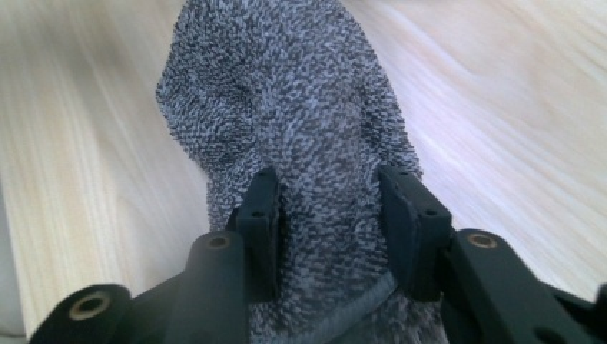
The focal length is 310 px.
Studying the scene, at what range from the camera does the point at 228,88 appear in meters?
0.110

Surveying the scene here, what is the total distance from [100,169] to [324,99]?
0.459 ft

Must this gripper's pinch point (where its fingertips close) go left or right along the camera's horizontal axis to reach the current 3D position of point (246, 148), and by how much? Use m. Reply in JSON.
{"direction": "left", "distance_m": 0.028}

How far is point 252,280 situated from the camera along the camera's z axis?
76mm

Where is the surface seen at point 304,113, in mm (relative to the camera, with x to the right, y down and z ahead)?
(1, -17, 91)

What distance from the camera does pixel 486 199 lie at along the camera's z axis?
0.109m

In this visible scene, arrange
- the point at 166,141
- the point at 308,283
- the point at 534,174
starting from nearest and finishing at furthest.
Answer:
the point at 308,283
the point at 534,174
the point at 166,141

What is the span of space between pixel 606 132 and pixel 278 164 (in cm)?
11.1

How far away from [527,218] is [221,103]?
0.113 m

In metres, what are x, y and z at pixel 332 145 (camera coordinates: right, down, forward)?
(0.009, -0.008, 0.089)

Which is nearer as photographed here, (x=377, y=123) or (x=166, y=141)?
(x=377, y=123)

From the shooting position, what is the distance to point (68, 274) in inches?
6.07

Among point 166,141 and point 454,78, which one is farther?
point 166,141

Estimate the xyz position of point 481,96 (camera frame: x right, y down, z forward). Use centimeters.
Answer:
(6.9, -2.9, 11.9)

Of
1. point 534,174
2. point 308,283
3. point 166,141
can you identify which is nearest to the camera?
point 308,283

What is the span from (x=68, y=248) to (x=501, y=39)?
0.224 meters

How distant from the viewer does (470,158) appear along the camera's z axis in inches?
4.51

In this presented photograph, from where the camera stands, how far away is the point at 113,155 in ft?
0.549

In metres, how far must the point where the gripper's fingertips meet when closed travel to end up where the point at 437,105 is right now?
0.058

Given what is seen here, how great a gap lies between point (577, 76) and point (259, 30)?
0.114 metres

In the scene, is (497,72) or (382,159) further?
(497,72)

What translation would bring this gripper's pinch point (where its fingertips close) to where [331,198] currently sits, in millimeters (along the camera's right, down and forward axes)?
(-1, -1, -24)

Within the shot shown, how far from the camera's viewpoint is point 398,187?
8.4 centimetres

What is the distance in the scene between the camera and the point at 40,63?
0.212 metres

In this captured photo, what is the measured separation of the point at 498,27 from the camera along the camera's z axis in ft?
0.410

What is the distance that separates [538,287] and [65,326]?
81mm

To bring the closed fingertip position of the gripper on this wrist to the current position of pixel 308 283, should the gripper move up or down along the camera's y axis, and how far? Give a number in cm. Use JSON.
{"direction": "down", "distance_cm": 2.2}
